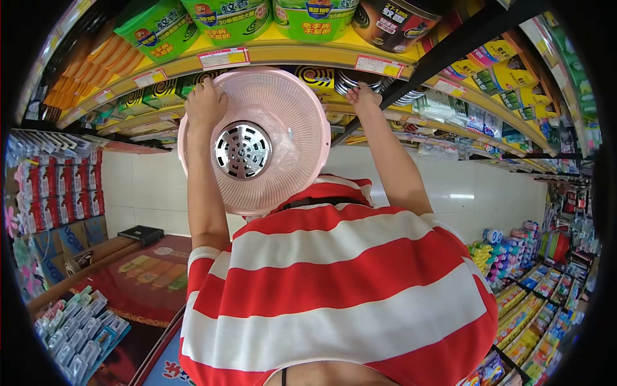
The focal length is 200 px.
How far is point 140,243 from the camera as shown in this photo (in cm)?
103.4

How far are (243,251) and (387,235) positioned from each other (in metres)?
0.18

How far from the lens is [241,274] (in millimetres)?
205

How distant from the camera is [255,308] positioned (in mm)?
172

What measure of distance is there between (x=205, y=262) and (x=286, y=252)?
124 mm

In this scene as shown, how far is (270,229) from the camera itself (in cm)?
27.1

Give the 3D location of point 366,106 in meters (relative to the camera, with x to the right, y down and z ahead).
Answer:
(0.124, -0.182, 0.371)

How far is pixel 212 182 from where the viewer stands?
32.1cm

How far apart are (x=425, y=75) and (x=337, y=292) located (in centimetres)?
39.7

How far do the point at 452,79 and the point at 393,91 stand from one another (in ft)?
0.50

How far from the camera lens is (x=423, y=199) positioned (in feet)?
0.98

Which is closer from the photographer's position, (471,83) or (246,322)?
(246,322)

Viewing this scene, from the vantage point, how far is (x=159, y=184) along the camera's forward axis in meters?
1.38

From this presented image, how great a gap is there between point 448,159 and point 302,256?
56.71 inches

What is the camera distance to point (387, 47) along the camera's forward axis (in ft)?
0.85

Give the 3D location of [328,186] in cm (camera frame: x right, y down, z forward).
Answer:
(4.2, -1.5, 39.3)

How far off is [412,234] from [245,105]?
0.44 meters

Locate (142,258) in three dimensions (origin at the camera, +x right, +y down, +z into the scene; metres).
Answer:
(-1.029, 0.401, 0.864)

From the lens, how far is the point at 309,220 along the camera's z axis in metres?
0.29
